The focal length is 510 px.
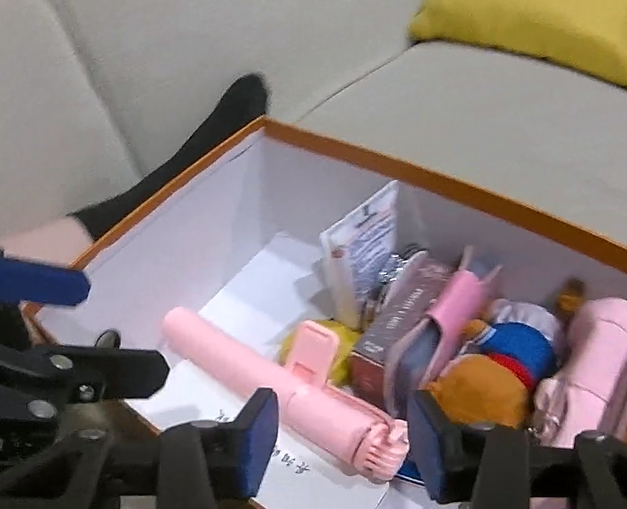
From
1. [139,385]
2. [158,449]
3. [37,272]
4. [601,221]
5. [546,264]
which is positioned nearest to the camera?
[158,449]

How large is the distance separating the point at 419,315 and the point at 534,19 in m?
0.548

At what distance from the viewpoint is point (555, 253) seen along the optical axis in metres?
0.265

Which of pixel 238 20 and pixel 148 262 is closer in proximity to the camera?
pixel 148 262

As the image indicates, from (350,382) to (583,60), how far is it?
559 millimetres

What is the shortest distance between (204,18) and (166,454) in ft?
1.717

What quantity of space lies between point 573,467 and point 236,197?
0.314m

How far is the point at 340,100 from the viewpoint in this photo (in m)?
0.626

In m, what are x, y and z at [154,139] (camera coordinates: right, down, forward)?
(-0.161, -0.117, 0.494)

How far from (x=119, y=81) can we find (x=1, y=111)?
0.122 m

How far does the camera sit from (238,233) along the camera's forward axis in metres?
0.383

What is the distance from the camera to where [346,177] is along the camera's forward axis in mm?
331

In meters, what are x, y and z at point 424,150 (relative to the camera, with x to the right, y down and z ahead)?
(0.113, -0.107, 0.513)

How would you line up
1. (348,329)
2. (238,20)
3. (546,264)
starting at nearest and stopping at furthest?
(546,264) → (348,329) → (238,20)

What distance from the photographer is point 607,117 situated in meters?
0.529

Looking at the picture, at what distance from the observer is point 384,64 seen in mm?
709

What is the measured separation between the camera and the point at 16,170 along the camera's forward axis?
39.8cm

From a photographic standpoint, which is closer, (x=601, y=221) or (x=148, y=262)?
(x=148, y=262)

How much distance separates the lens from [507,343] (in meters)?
0.267

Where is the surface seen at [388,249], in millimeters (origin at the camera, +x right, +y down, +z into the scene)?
(45, -3, 309)

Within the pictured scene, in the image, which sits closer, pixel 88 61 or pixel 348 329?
pixel 348 329

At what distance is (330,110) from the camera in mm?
608

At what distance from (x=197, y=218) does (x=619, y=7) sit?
62.9 centimetres
